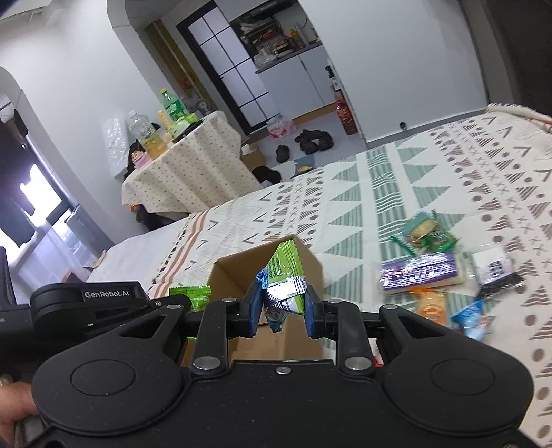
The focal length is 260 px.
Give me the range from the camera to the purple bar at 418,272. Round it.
approx. 29 centimetres
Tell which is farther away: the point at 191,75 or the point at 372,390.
the point at 191,75
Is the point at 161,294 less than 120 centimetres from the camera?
yes
